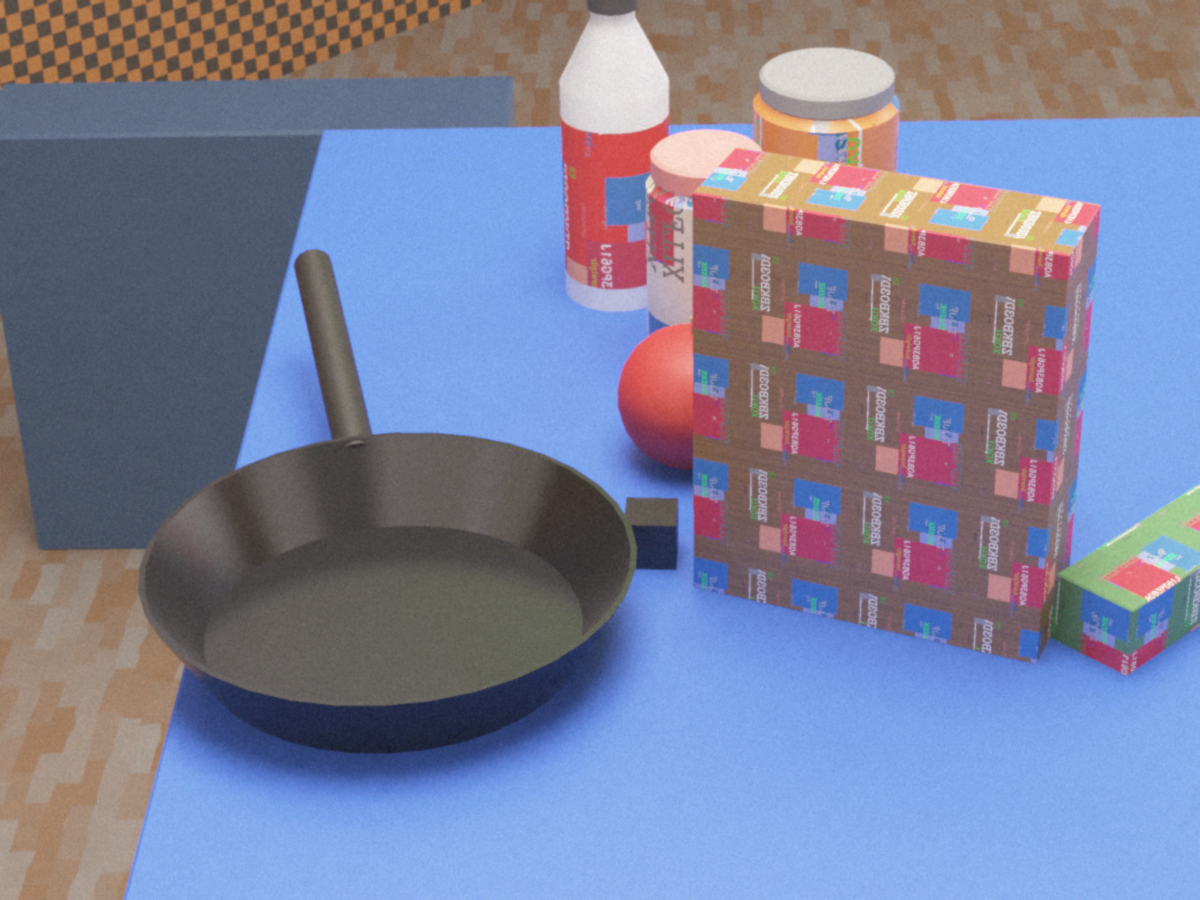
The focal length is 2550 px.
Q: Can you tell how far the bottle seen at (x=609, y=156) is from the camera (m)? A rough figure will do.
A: 1.5 meters
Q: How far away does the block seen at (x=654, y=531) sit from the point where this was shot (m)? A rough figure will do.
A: 1.3 meters
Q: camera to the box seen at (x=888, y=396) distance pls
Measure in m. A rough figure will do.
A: 1.2 meters
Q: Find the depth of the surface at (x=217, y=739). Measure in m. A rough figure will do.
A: 1.2 meters
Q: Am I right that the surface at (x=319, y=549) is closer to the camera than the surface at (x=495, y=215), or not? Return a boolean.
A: true
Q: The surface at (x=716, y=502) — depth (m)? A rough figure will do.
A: 1.3 meters
